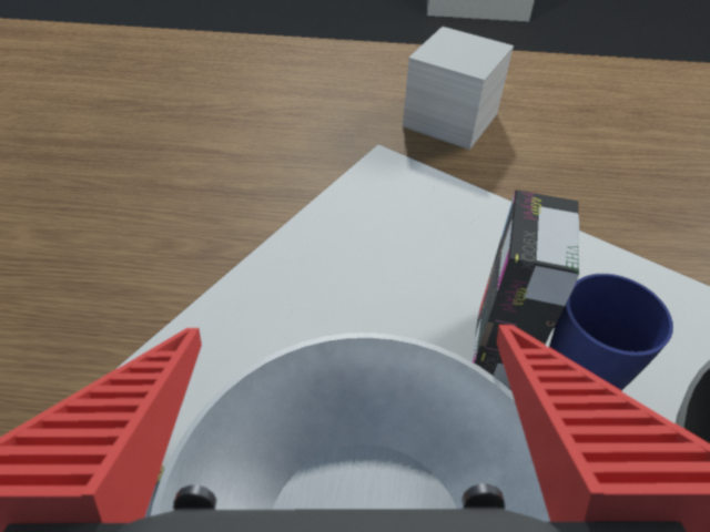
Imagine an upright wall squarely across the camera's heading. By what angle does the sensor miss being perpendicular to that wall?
42 deg.
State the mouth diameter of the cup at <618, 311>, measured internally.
1.7 in.
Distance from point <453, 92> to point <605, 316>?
8.0 in.
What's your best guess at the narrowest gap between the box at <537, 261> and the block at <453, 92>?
6.3 in.
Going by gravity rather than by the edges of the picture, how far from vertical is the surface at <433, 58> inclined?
89 deg.
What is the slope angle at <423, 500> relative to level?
0 deg.
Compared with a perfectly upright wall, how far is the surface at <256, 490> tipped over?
55 deg.
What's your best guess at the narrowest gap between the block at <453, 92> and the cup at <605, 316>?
7.1 in.
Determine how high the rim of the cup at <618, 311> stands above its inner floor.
2.0 in.
